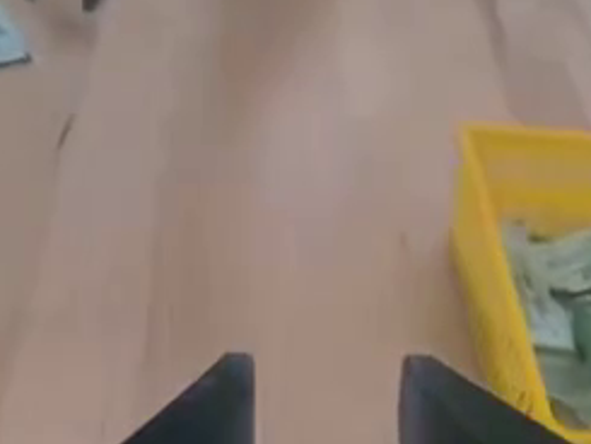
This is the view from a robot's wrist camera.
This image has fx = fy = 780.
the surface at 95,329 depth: 301 millimeters
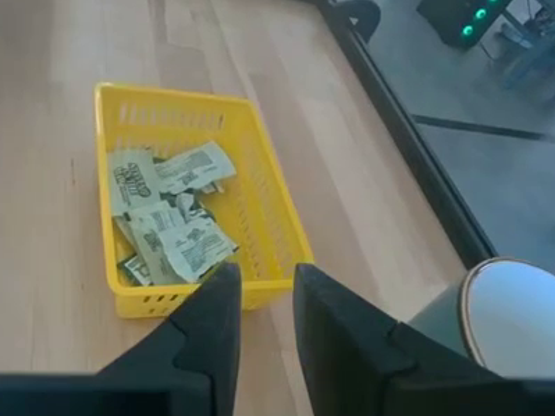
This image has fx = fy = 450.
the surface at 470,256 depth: 390 millimeters
